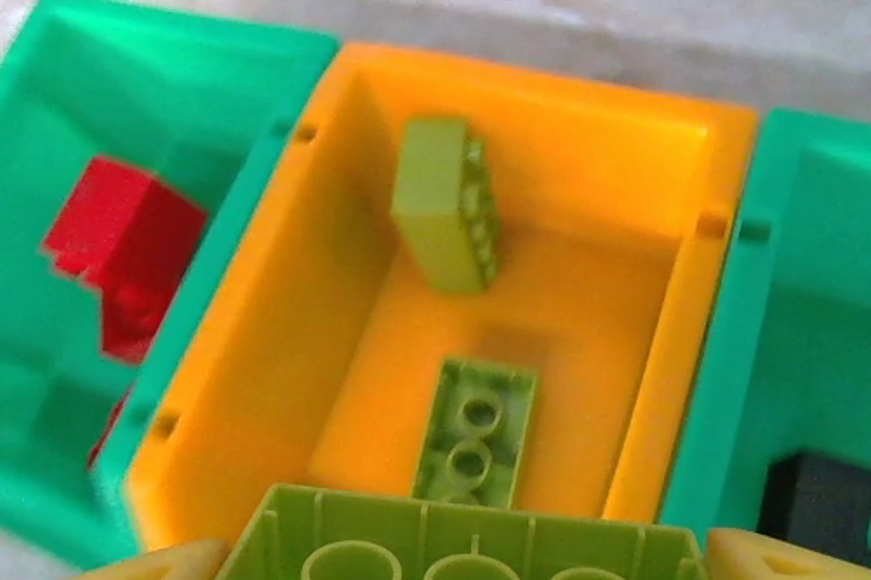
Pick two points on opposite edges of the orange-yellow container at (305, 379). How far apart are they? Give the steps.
Physical span ≈ 12.0 cm
Opposite edges: (227, 273), (687, 388)
Span in the image = √((687 - 227)² + (388 - 273)²) = 474 px
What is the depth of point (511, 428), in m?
0.213
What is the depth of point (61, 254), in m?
0.228
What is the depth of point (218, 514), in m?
0.196
